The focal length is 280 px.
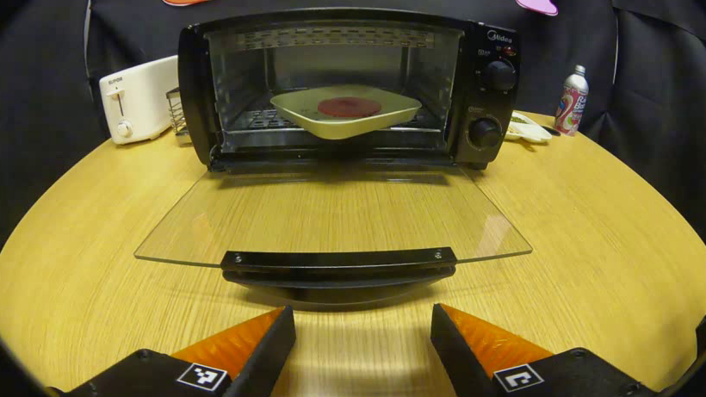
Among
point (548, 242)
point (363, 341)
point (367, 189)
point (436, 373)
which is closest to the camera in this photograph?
point (436, 373)

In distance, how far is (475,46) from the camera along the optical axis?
0.196 meters

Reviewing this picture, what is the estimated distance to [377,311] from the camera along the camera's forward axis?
15.7 cm

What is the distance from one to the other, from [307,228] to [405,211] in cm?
8.8

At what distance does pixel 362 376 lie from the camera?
120 mm

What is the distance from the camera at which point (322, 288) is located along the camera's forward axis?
0.145 m

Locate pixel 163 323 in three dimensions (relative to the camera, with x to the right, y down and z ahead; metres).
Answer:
(-0.133, 0.096, 0.136)

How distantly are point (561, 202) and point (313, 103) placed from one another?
310 millimetres

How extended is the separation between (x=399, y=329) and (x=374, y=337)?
1.6cm

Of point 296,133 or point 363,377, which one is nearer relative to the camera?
point 363,377

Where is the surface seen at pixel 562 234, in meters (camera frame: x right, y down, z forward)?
(0.198, 0.039, 0.203)

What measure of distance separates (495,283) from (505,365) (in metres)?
0.105

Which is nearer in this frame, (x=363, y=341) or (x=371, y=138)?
(x=363, y=341)

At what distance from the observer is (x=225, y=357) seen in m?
0.085

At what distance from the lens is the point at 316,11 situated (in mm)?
179

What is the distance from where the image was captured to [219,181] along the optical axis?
28.3 cm

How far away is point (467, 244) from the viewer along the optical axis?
204 millimetres
